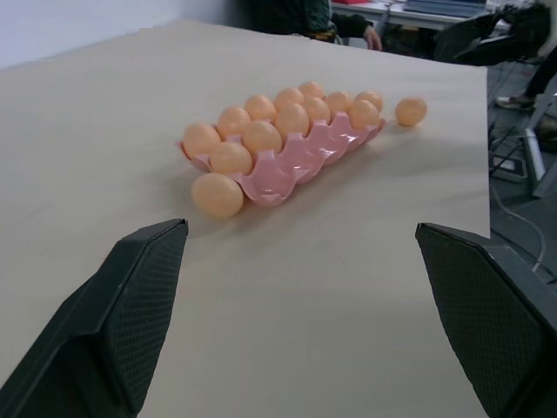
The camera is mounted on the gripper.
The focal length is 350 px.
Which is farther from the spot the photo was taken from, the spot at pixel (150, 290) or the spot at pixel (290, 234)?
The spot at pixel (290, 234).

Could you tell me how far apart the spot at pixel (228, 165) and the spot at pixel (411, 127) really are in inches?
Roughly 11.3 in.

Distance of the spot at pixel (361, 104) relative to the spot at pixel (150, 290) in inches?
Roughly 13.7 in.

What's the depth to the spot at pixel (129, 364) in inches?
Roughly 2.5 in.

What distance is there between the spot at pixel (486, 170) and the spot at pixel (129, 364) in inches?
Roughly 16.2 in.

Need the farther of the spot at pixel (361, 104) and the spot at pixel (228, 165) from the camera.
The spot at pixel (361, 104).

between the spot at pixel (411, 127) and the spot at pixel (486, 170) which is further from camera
The spot at pixel (411, 127).

